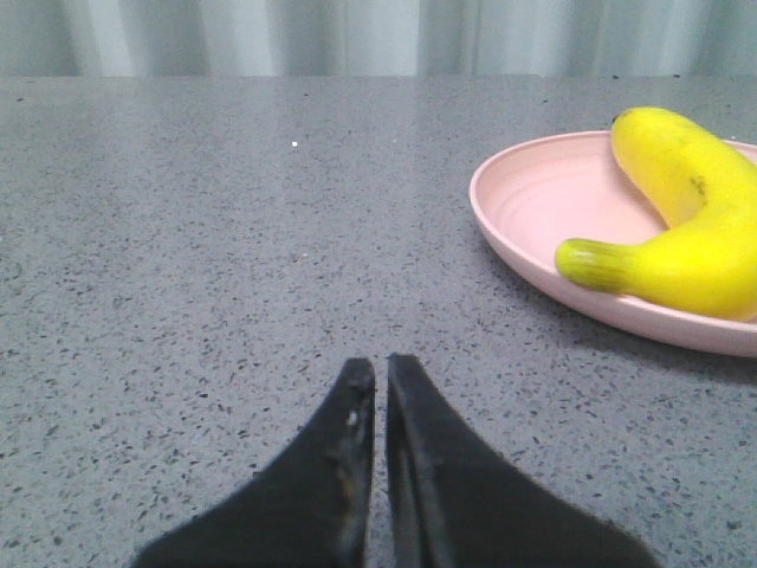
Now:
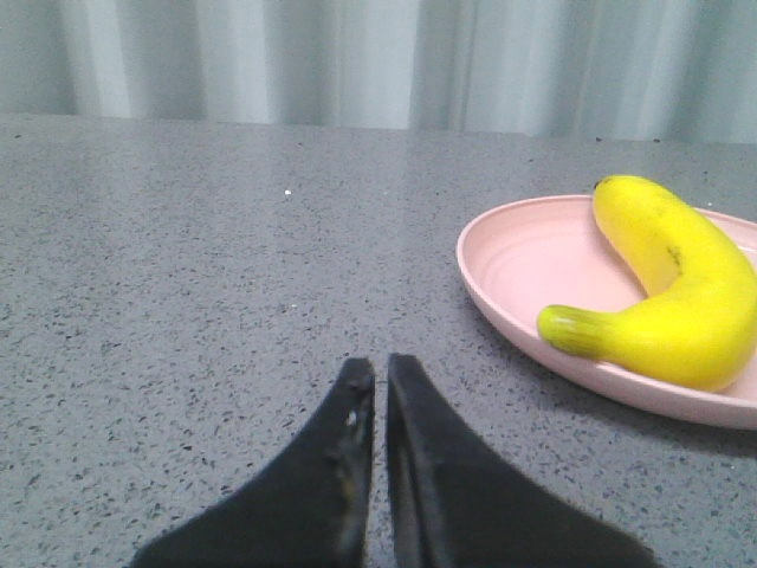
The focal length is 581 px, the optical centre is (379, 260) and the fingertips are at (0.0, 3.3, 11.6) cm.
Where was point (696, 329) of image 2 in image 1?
[723, 258]
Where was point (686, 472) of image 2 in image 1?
[713, 404]
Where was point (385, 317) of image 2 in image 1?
[397, 263]
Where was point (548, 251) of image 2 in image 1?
[565, 189]
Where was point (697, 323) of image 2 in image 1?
[724, 252]
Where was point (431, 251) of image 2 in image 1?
[443, 196]
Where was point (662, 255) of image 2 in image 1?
[685, 186]
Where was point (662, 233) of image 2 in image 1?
[685, 164]
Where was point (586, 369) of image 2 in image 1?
[606, 304]
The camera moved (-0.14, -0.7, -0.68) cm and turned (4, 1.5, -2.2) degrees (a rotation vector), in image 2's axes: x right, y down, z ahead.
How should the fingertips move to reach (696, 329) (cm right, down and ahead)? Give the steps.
In image 1: (723, 258)
Lens distortion: small
Without the rotation = (723, 258) rotated by (-4, -1.5, 2.2) degrees = (703, 311)
Shift in y = 311 - 329 = -18 px
Pixels from centre = 311 - 260 = 51 px
Depth = (focal length · move down - pixels from centre · move ahead) / shift = (581 · (-0.7) - 51 · (-0.68)) / (-18) = (-406.7 - (-34.68)) / (-18) = -372.02 / (-18) = 20.7 cm
Right of the camera ≈ 11.1 cm
Down from the camera ≈ 2.4 cm
From the fingertips = (right, down, depth) - fingertips = (11.1, 2.4, 20.7) - (0.0, 3.3, 11.6) = (11.1, -0.9, 9.1) cm
Is that point where the fingertips would close? no
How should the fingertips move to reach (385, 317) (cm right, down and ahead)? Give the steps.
In image 1: (397, 263)
Lens distortion: small
Without the rotation = (397, 263) rotated by (-4, -1.5, 2.2) degrees = (381, 304)
Shift in y = 304 - 317 = -13 px
Pixels from centre = 304 - 260 = 44 px
Depth = (focal length · move down - pixels from centre · move ahead) / shift = (581 · (-0.7) - 44 · (-0.68)) / (-13) = (-406.7 - (-29.92)) / (-13) = -376.78 / (-13) = 29.0 cm
Right of the camera = (x - centre x) · depth / focal length = (385 - 379) · 29.0 / 581 = 0.3 cm
Down from the camera = (y - centre y) · depth / focal length = (317 - 260) · 29.0 / 581 = 2.8 cm
From the fingertips = (right, down, depth) - fingertips = (0.3, 2.8, 29.0) - (0.0, 3.3, 11.6) = (0.3, -0.5, 17.4) cm
Is that point where the fingertips would close? no
